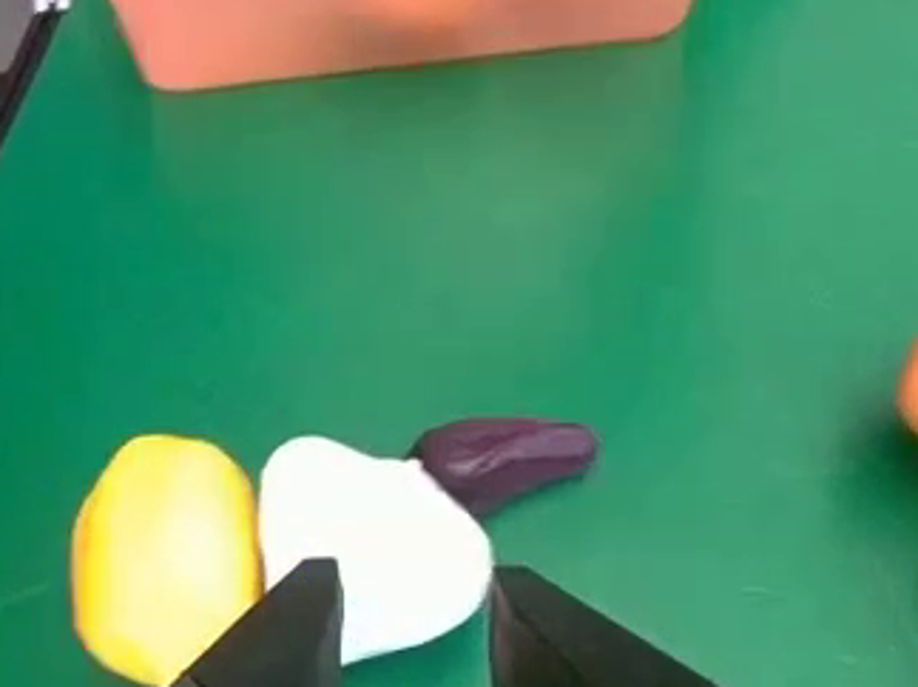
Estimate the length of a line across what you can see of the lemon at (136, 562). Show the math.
Real size ≈ 4.7 cm
Edge pixels: (69, 562), (260, 562)
Size in the image = 260 − 69 = 191 px
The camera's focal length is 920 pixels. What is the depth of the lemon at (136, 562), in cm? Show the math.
Depth = focal length × real size / size in the image = 920 × 4.7 / 191 = 22.6 cm
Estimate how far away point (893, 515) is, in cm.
24.8
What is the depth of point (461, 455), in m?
0.250
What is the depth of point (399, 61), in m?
0.392
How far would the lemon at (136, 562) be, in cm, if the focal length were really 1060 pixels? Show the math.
Depth = focal length × real size / size in the image = 1060 × 4.7 / 191 = 26.1 cm
